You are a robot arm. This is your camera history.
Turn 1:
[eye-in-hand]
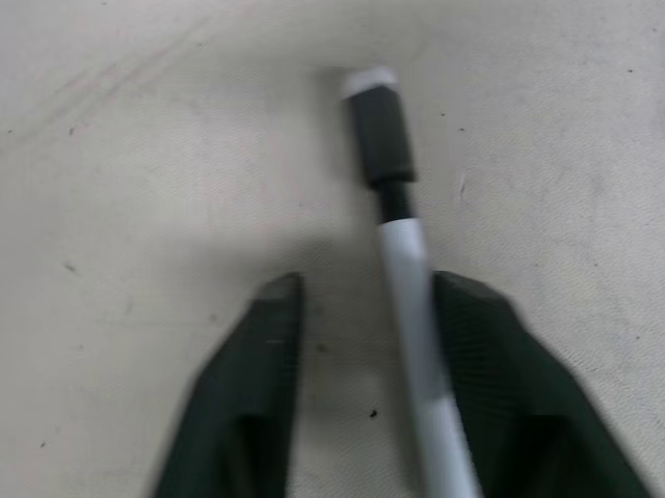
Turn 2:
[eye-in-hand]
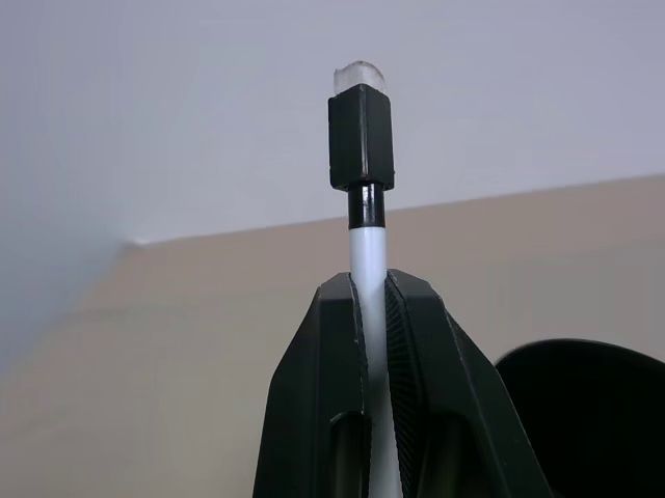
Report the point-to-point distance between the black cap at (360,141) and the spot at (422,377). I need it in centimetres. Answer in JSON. {"value_cm": 5.8}
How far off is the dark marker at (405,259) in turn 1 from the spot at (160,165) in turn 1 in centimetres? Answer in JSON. {"value_cm": 7.2}
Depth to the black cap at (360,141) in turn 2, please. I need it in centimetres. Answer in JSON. {"value_cm": 9.7}
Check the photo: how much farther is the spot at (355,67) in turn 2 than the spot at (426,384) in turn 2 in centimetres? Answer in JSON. {"value_cm": 4.3}
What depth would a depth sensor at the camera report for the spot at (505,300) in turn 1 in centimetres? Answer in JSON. {"value_cm": 8.4}
